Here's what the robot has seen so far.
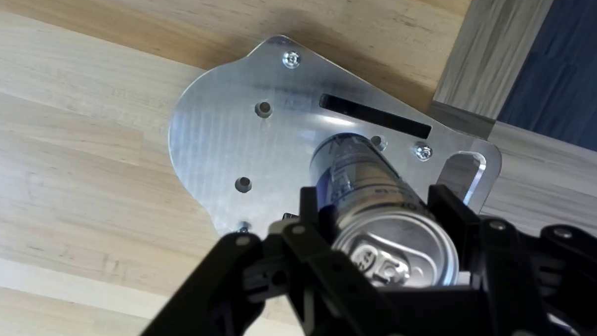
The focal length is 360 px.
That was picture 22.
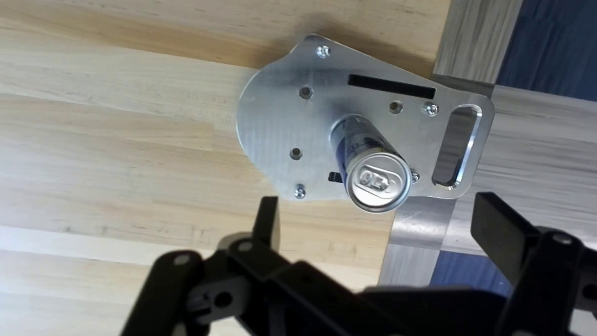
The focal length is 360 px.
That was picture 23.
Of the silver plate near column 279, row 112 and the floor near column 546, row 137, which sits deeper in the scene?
Of the pair the silver plate near column 279, row 112 and the floor near column 546, row 137, the one farther out is the floor.
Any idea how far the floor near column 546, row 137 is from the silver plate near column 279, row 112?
From the floor near column 546, row 137 to the silver plate near column 279, row 112 it is 116.0 centimetres.
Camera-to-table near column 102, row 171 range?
The distance between the lens and the table near column 102, row 171 is 43.1 centimetres.
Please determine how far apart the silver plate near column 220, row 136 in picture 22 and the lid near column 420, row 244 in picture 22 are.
The distance of the silver plate near column 220, row 136 in picture 22 from the lid near column 420, row 244 in picture 22 is about 21.4 centimetres.
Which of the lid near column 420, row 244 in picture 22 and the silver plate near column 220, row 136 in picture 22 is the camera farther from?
Comparing how far the lid near column 420, row 244 in picture 22 and the silver plate near column 220, row 136 in picture 22 are from the camera, the farther is the silver plate.
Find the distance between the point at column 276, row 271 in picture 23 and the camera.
Seen from the camera, the point at column 276, row 271 in picture 23 lies at a depth of 9.7 centimetres.
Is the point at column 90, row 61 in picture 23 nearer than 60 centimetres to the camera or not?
yes
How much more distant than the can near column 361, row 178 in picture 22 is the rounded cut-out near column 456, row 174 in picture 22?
Subtracting the depth of the can near column 361, row 178 in picture 22 from that of the rounded cut-out near column 456, row 174 in picture 22 gives 16.2 centimetres.
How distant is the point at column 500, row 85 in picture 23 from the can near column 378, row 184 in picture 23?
Measured point to point, the can near column 378, row 184 in picture 23 and the point at column 500, row 85 in picture 23 are 106.0 centimetres apart.
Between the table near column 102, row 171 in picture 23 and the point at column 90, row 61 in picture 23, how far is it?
The table near column 102, row 171 in picture 23 lies at a distance from the point at column 90, row 61 in picture 23 of about 12.4 centimetres.
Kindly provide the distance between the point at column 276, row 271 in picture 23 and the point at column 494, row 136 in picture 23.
distance from the point at column 276, row 271 in picture 23 to the point at column 494, row 136 in picture 23 is roughly 127.9 centimetres
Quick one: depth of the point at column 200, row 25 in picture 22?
The point at column 200, row 25 in picture 22 appears at a camera distance of 28.9 centimetres.
